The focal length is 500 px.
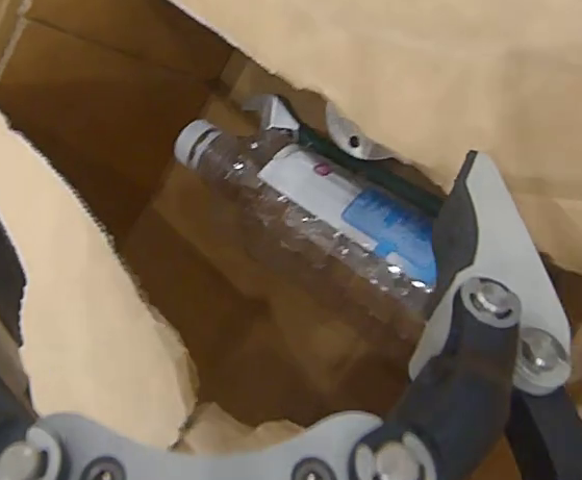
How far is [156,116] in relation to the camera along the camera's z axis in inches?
11.63

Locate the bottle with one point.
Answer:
[317,224]

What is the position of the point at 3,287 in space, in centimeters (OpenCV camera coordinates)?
(-5.8, 1.1, 9.7)

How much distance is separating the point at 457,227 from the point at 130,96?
21.1cm

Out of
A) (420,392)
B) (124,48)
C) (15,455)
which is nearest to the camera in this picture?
(15,455)

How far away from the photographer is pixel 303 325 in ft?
0.984

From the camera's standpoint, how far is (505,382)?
3.19 inches

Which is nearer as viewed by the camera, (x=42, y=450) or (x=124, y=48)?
(x=42, y=450)

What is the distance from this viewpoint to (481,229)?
0.102 metres

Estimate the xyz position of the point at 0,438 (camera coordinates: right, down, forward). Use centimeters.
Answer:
(-3.7, 2.6, 6.4)

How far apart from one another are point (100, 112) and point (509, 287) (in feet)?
0.742

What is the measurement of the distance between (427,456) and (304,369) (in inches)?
8.63

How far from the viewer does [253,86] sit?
1.025 feet

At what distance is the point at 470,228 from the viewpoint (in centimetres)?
10.7

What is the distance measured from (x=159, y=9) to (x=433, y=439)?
23.5 cm

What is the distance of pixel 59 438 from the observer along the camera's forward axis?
0.064 meters

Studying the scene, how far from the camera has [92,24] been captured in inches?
8.35
